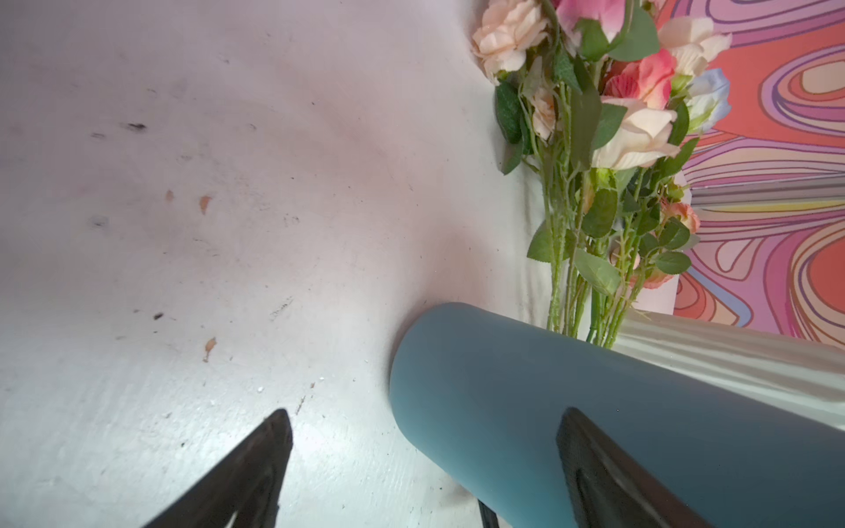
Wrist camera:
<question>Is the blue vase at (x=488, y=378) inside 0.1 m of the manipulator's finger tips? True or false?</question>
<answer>true</answer>
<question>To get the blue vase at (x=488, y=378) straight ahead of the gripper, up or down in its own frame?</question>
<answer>down</answer>
